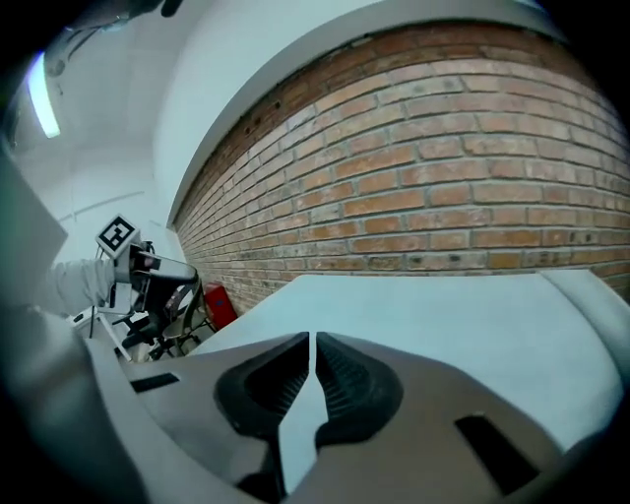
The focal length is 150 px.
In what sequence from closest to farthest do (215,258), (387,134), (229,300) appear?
1. (387,134)
2. (215,258)
3. (229,300)

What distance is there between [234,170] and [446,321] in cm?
93.7

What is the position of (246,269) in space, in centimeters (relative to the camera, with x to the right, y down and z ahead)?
(-42.7, 6.9, 88.8)

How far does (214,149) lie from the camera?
627mm

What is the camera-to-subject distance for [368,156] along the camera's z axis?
1.143ft

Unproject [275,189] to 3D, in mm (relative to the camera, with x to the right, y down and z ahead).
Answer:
(-158, -276, 557)

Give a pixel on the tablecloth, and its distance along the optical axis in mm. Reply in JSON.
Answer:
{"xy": [443, 325], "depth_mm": 161}

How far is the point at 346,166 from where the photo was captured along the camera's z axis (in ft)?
1.279

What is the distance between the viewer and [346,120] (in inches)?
13.10

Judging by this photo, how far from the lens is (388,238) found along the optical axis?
406mm

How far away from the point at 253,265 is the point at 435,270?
0.844 metres

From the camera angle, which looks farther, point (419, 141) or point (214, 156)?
point (214, 156)

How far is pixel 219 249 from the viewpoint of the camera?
1.034 metres

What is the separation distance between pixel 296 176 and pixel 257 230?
13.49 inches

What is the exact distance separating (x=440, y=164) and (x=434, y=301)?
32.5 cm

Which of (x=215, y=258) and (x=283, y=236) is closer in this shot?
(x=283, y=236)

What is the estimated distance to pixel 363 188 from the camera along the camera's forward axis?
39.1 centimetres

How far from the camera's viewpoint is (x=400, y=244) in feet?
1.287
